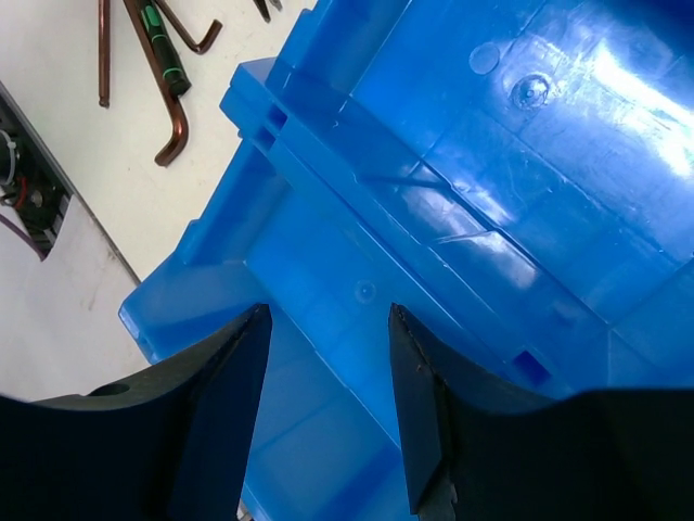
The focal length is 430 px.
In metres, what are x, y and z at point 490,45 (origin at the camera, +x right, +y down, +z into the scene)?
(0.078, -0.120, 0.228)

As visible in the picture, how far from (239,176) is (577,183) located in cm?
19.5

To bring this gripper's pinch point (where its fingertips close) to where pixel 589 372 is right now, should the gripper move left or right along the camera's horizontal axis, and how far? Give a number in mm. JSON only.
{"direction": "right", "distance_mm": 93}

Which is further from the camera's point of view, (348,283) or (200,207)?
(200,207)

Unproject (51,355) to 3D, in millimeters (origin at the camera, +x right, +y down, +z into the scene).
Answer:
(-383, 115, 544)

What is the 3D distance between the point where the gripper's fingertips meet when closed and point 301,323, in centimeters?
17.6

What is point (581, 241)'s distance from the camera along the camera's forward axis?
0.216 m

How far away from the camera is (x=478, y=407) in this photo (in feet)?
0.201

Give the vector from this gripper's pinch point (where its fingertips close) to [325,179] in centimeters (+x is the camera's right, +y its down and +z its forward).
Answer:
(-0.2, -5.0, 1.6)

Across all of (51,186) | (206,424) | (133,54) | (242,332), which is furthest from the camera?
(51,186)

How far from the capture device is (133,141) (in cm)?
40.4

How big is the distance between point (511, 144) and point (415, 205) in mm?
86

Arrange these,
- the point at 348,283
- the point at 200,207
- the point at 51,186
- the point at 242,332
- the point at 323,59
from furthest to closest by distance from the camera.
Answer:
the point at 51,186 > the point at 200,207 > the point at 348,283 > the point at 323,59 > the point at 242,332

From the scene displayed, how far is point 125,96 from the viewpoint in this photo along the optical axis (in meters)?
0.403

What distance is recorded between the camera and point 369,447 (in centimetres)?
27.4

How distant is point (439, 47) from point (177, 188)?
25.3 cm

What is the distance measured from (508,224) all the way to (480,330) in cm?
11.3

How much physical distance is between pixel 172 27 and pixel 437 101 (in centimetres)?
25.2

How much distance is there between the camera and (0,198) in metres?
0.527

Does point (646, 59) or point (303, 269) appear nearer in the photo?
point (646, 59)

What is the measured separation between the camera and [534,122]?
222mm

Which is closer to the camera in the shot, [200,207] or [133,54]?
[200,207]

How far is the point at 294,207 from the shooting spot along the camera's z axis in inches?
12.30

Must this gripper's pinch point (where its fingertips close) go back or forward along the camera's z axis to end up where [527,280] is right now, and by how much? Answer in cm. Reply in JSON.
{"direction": "forward", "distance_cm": 7.9}

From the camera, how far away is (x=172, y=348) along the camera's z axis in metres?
0.243

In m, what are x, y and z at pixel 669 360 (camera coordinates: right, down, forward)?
(0.154, 0.045, 0.201)

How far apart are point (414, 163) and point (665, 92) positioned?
0.122 metres
